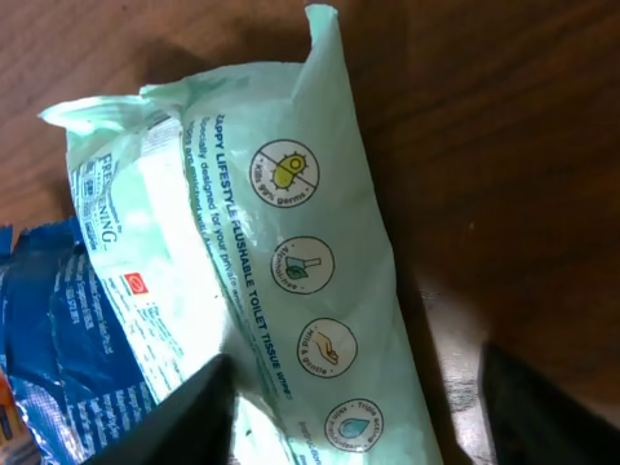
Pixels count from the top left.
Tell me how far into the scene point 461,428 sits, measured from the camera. 4.0 in
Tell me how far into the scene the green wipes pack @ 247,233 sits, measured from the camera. 3.2 in
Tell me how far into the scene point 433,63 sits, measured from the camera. 3.6 in
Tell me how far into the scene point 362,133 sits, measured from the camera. 4.0 in
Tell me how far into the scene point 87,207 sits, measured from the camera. 3.9 in
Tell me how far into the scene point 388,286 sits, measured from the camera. 3.7 in
